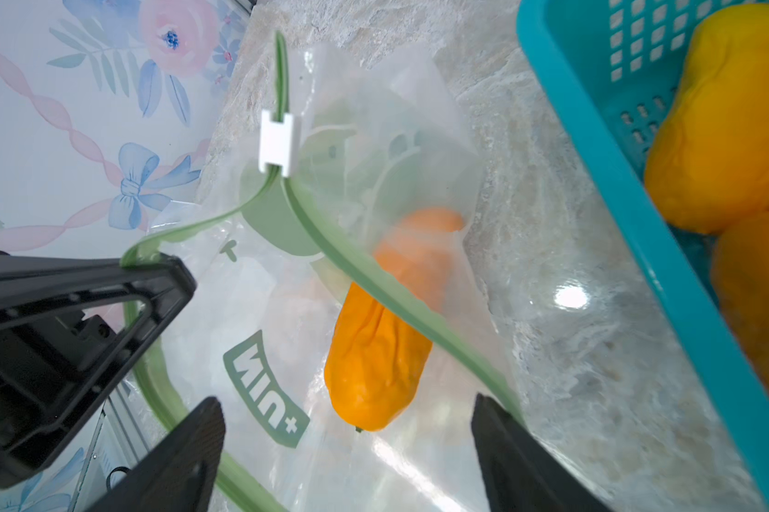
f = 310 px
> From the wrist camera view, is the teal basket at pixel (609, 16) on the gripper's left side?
No
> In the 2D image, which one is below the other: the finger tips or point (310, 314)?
The finger tips appear below point (310, 314) in the 2D image.
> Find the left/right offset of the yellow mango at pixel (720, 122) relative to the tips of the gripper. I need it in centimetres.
Maybe 18.8 cm to the right.
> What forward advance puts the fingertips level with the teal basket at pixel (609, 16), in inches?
6.0 in forward.
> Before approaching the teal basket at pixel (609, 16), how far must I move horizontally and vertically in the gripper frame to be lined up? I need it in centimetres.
The gripper should go 14.7 cm to the right and 11.4 cm up.
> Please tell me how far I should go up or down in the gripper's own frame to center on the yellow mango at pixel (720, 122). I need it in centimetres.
Go 6.6 cm up.
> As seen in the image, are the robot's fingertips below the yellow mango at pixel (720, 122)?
Yes.
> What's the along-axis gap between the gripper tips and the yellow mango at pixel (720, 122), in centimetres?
Roughly 10.6 cm ahead of the tips.
